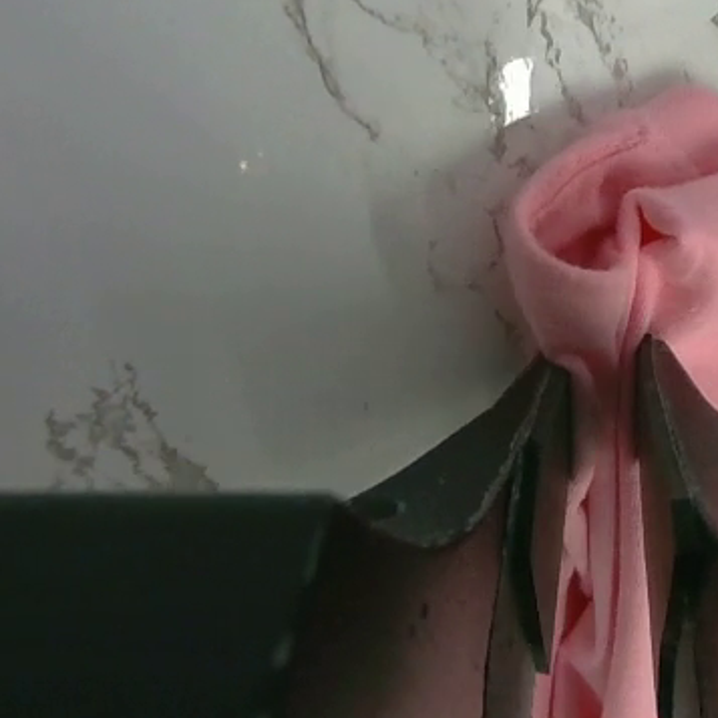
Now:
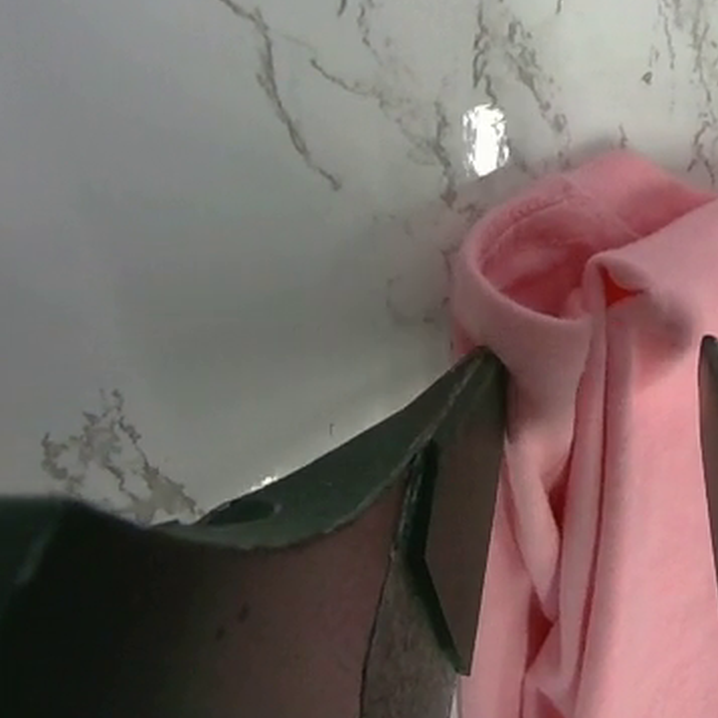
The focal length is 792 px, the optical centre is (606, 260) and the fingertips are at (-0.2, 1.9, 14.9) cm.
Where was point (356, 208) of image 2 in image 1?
[396, 161]
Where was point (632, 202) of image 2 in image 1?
[710, 148]
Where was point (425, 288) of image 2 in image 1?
[470, 252]
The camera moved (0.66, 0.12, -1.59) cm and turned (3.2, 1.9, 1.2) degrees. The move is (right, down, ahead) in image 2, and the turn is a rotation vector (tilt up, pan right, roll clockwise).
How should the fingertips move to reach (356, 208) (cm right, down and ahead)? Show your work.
In image 1: (396, 161)
Lens distortion: small
With the camera's turn undone = (396, 161) rotated by (-3.2, -1.9, -1.2) degrees = (367, 210)
Disparity in x = 367 − 356 = 11 px
Pixels from centre = 367 − 606 = -239 px
Depth = (focal length × move right − pixels from centre × move ahead) ÷ disparity = (792 × 0.66 − (-239) × (-1.59)) ÷ 11 = (522.72 − 380.01) ÷ 11 = 142.71 ÷ 11 = 13.0 cm
Right of the camera = (x − centre x) × depth ÷ focal length = (356 − 606) × 13.0 ÷ 792 = -4.1 cm
Down from the camera = (y − centre y) × depth ÷ focal length = (208 − 260) × 13.0 ÷ 792 = -0.9 cm
Offset = (right, down, depth) − fingertips = (-4.1, -0.9, 13.0) − (-0.2, 1.9, 14.9) = (-3.9, -2.8, -1.9) cm
Between the fingers? no
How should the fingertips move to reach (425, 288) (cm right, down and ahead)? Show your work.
In image 1: (470, 252)
Lens distortion: small
With the camera's turn undone = (470, 252) rotated by (-3.2, -1.9, -1.2) degrees = (443, 299)
Disparity in x = 443 − 425 = 18 px
Pixels from centre = 443 − 606 = -163 px
Depth = (focal length × move right − pixels from centre × move ahead) ÷ disparity = (792 × 0.66 − (-163) × (-1.59)) ÷ 18 = (522.72 − 259.17) ÷ 18 = 263.55 ÷ 18 = 14.6 cm
Right of the camera = (x − centre x) × depth ÷ focal length = (425 − 606) × 14.6 ÷ 792 = -3.3 cm
Down from the camera = (y − centre y) × depth ÷ focal length = (288 − 260) × 14.6 ÷ 792 = 0.5 cm
Offset = (right, down, depth) − fingertips = (-3.3, 0.5, 14.6) − (-0.2, 1.9, 14.9) = (-3.1, -1.4, -0.3) cm
Between the fingers? maybe
